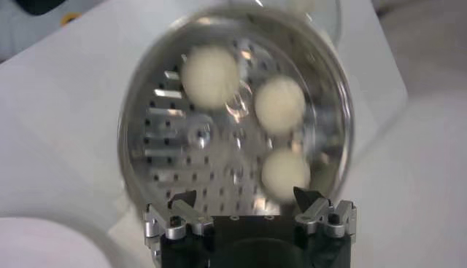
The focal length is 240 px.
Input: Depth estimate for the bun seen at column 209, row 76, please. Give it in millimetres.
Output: 276 mm
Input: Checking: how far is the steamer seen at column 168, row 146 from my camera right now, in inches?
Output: 12.1 in
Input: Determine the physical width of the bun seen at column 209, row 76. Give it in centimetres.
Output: 7.1 cm
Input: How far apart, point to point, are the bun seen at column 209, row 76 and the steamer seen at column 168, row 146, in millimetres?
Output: 104 mm
